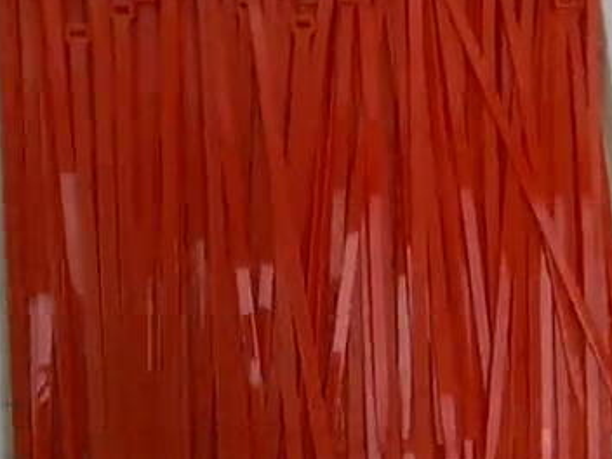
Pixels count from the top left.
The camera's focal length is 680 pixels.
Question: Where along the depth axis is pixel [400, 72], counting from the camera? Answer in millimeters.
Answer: That's 290 mm.

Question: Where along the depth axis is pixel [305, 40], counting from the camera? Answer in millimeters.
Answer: That's 286 mm.

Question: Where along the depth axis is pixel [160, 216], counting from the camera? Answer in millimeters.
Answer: That's 275 mm.

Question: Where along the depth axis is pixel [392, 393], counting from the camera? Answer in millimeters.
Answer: That's 272 mm.

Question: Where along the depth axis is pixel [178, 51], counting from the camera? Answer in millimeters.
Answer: That's 283 mm.

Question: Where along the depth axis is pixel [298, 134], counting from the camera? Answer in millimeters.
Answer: That's 280 mm.

